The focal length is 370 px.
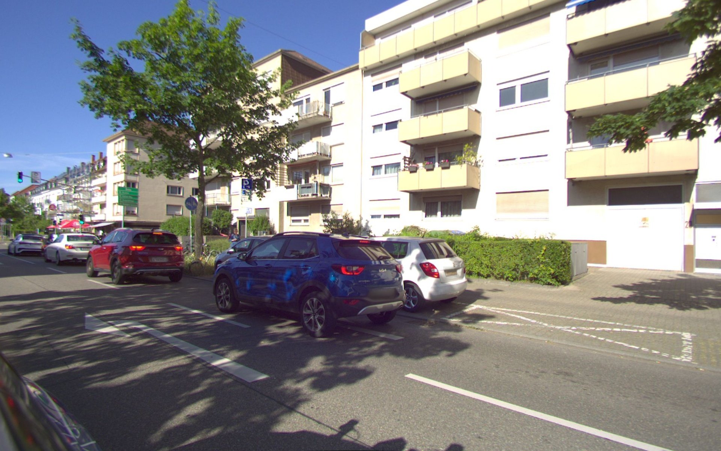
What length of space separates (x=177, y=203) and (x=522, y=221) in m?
51.1

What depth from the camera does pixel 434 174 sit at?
19.3 meters

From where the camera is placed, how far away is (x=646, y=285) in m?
10.5

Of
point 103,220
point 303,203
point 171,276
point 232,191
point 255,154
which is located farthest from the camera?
point 103,220

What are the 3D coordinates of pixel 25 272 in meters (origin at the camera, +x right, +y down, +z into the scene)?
(-12.12, 1.73, 13.79)

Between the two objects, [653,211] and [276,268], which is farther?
[653,211]

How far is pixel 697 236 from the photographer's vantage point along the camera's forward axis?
45.5ft

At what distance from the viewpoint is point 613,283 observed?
1100cm

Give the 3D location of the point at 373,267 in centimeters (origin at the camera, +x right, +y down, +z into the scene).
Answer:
(26, 61, 539)

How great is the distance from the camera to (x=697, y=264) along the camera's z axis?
13826 millimetres

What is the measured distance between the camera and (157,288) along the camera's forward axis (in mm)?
10317

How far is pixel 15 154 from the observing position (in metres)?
35.9

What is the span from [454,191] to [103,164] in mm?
65984

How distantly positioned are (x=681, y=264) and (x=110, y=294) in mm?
18897

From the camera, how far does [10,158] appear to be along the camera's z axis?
1406 inches

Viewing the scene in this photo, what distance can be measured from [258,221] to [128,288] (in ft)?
62.2

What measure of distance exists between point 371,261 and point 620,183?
1483 cm

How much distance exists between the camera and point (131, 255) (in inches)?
408

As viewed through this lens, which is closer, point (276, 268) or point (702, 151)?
point (276, 268)

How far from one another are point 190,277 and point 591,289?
12658mm

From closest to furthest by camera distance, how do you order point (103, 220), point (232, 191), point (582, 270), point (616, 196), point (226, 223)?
point (582, 270)
point (616, 196)
point (226, 223)
point (232, 191)
point (103, 220)

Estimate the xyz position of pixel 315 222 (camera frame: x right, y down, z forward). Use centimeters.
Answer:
(-293, -14, 2753)
